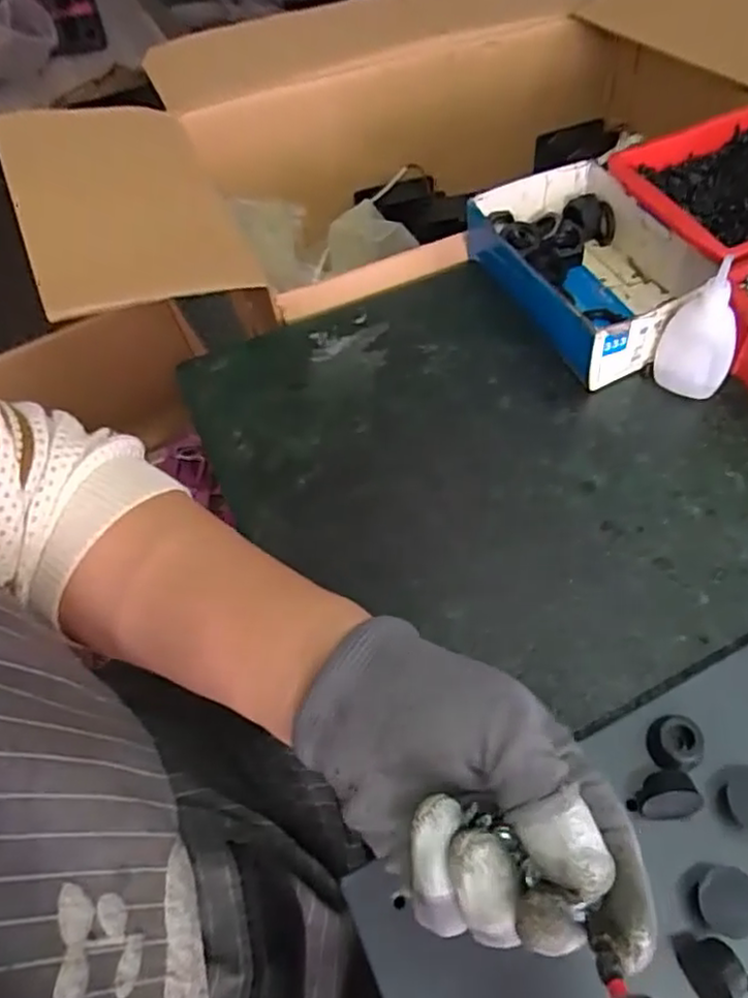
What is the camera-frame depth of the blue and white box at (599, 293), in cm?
47.7
